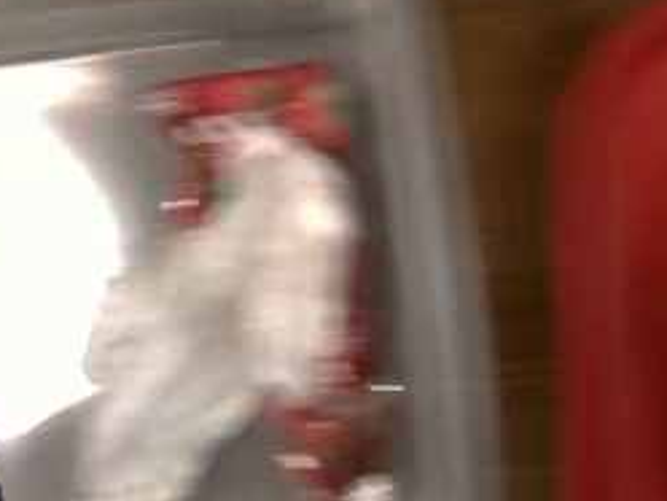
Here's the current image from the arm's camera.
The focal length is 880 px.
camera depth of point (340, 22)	25 cm
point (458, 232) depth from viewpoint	26 cm
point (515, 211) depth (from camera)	25 cm
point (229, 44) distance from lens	26 cm
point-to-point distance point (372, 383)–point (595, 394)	6 cm
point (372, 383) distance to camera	24 cm
